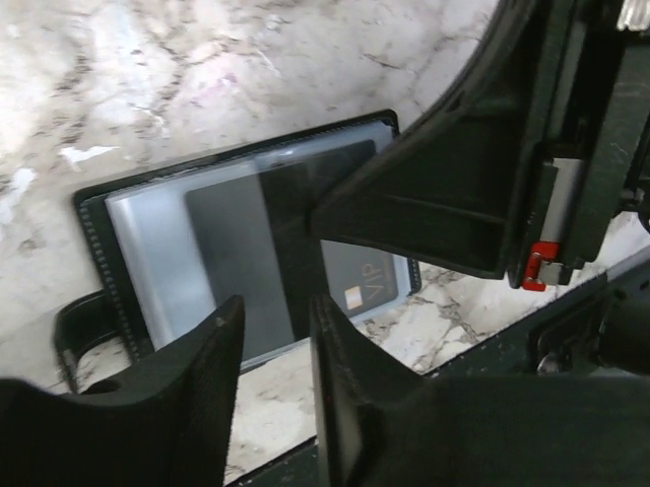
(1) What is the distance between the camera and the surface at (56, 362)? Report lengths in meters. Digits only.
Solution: 0.17
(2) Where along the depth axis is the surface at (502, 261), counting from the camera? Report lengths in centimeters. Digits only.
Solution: 16
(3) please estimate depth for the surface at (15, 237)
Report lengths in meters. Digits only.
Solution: 0.15
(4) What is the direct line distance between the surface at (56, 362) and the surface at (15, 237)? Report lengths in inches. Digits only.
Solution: 2
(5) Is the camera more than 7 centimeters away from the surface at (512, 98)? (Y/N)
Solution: Y
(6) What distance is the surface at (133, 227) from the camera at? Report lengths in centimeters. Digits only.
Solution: 17
